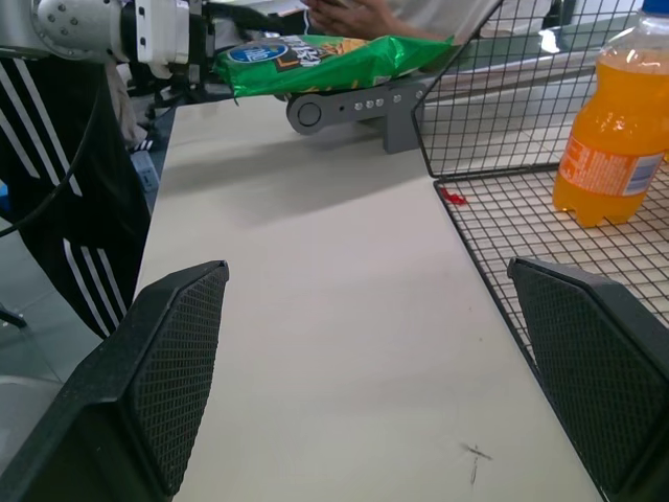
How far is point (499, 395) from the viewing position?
21.2 centimetres

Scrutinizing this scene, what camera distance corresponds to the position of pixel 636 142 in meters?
0.267

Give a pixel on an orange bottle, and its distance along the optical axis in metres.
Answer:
(617, 127), 0.267 metres

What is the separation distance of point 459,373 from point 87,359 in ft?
0.659

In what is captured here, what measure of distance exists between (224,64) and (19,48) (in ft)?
0.543

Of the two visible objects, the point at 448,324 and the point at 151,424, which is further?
the point at 448,324

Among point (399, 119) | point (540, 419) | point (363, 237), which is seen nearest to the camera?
point (540, 419)

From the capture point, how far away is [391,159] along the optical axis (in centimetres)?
41.3

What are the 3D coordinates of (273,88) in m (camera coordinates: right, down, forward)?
(-0.048, -0.134, 0.342)

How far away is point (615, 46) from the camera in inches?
10.43

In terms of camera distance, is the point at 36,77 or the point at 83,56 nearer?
the point at 83,56

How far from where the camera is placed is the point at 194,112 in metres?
0.574

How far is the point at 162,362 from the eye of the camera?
66 mm

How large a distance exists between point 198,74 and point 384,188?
0.188 m

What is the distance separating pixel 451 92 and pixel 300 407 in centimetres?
35.2

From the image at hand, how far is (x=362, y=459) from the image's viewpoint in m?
0.192

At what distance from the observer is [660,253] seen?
0.283m

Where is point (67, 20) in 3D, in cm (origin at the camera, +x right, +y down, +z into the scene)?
(-20.9, -18.1, 32.1)
